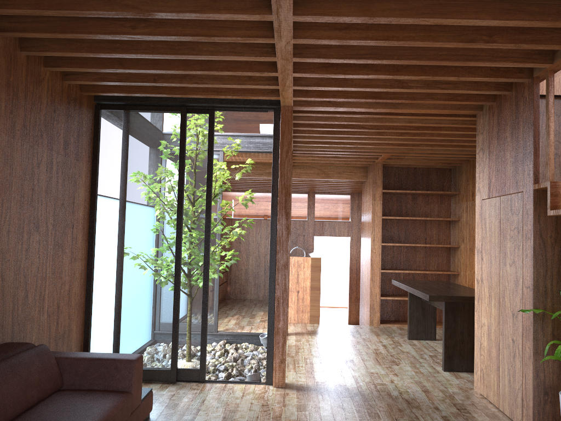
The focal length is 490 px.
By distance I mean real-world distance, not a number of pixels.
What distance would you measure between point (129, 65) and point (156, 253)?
1528mm

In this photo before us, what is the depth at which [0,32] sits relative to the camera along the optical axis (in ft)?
8.78

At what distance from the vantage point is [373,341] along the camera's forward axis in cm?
580

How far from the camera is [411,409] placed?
3485 mm

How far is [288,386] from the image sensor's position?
394cm

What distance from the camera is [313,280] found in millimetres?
6878

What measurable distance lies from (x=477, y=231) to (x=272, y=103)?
6.59 ft

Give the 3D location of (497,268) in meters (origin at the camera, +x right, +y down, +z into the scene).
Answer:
(1.56, 0.41, 3.62)

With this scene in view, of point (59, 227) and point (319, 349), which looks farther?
point (319, 349)

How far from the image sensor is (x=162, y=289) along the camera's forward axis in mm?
3997

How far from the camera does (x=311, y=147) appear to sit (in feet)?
19.5

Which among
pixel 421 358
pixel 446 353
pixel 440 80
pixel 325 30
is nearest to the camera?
pixel 325 30

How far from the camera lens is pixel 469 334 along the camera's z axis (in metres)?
4.54

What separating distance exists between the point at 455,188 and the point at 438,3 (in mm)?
5091

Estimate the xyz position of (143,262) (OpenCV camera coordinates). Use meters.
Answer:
(-1.19, 0.41, 4.01)

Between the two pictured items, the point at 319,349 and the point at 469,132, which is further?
the point at 319,349

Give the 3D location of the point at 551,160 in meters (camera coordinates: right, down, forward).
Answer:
(1.63, -0.33, 3.00)

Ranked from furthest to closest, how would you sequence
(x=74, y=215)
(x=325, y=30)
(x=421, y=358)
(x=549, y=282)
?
(x=421, y=358), (x=74, y=215), (x=549, y=282), (x=325, y=30)

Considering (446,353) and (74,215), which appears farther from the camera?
(446,353)

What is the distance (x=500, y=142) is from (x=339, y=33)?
170cm

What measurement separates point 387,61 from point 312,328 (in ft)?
14.2

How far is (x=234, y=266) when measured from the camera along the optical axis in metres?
9.38

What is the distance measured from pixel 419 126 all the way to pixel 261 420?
122 inches
